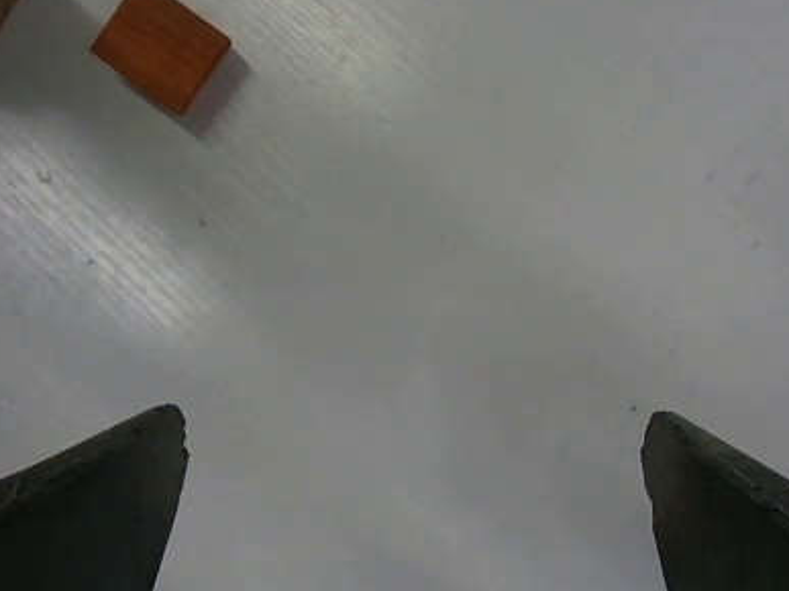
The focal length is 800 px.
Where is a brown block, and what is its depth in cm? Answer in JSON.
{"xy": [153, 41], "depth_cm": 25.4}
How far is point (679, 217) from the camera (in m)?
0.276
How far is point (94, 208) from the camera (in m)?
0.276
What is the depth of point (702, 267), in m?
0.278
